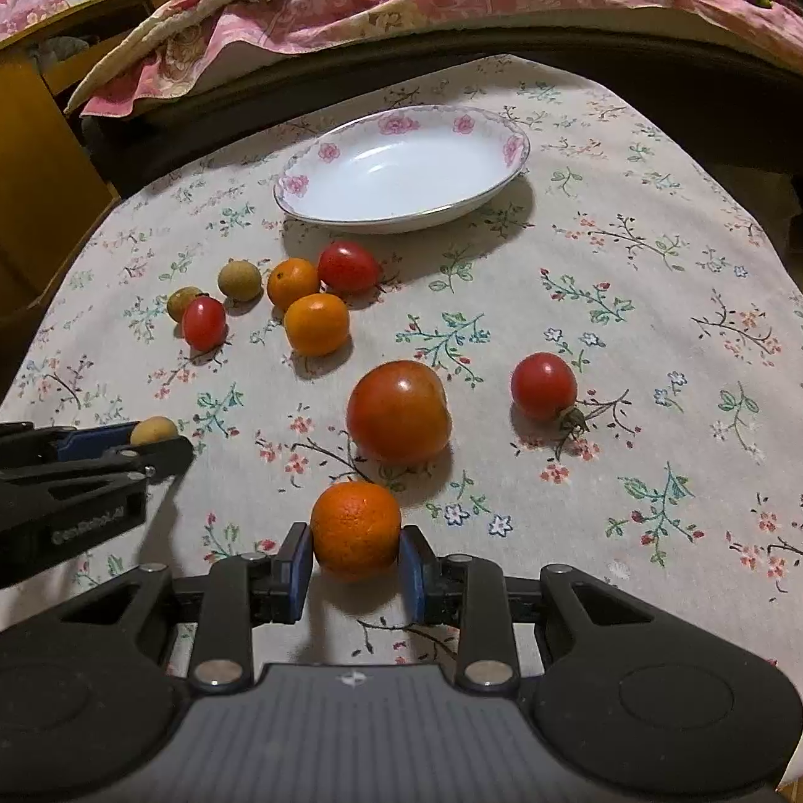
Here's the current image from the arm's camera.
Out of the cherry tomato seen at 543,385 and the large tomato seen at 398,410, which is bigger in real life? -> The large tomato.
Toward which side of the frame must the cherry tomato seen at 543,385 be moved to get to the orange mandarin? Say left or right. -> Left.
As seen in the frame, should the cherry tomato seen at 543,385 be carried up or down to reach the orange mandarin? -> Down.
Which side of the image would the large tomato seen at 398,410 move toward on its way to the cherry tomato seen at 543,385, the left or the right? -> Right.
